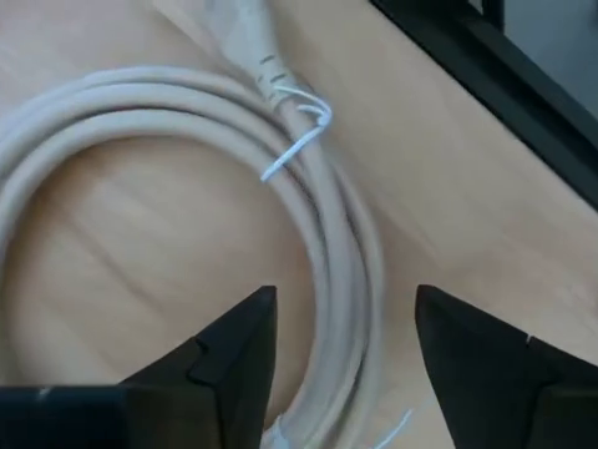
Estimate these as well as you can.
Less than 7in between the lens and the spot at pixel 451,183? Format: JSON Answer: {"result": true}
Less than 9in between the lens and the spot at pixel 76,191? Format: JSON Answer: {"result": true}
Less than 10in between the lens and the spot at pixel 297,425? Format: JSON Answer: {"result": true}
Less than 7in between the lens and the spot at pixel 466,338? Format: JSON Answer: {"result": true}
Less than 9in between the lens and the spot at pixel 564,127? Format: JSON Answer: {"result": true}
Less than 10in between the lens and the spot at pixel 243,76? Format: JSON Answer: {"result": true}
